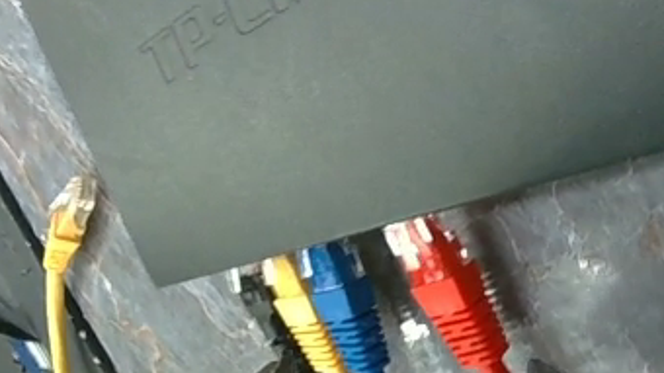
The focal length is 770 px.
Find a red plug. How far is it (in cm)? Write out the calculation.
Position in the image: (446, 280)
Endpoints: (446, 341), (497, 318)
Size in the image = √((497 - 446)² + (341 - 318)²) = 56 px
Physical size ≈ 1.2 cm
Distance = focal length · physical size / size in the image = 770 · 1.2 / 56 = 16.5 cm
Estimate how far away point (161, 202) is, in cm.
19.0
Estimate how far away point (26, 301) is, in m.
0.324
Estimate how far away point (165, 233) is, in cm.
19.5
